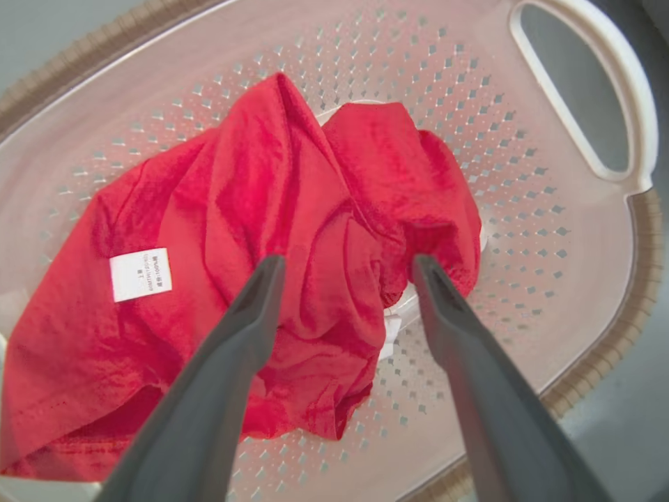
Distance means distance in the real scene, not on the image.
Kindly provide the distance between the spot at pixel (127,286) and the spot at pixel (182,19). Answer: Around 13.7 centimetres.
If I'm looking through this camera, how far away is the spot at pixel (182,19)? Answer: I'd estimate 15.3 centimetres.
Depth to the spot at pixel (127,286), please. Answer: 19.2 centimetres.
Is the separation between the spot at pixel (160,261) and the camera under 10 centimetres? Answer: no
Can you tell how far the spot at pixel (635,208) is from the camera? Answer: 14.5 centimetres or so.
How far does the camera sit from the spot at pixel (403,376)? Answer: About 21.4 centimetres.
